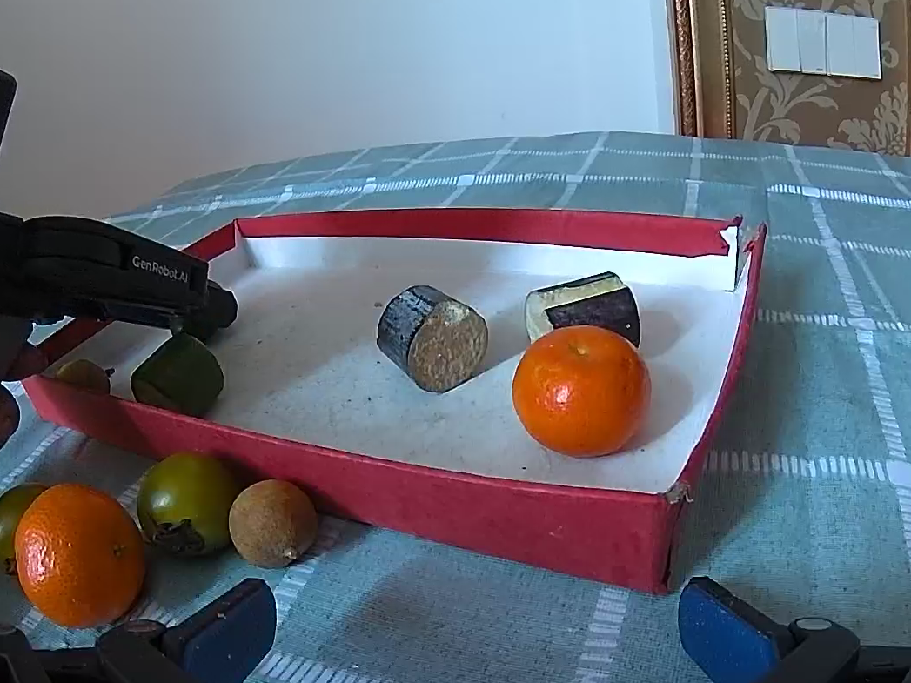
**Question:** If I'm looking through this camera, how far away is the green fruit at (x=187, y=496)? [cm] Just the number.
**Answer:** 18.3

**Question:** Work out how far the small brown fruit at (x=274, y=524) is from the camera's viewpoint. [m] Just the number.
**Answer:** 0.180

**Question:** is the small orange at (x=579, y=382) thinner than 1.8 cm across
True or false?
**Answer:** False

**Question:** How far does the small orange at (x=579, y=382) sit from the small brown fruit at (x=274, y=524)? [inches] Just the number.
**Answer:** 3.9

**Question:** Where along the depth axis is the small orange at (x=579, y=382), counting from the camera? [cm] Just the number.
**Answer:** 19.3

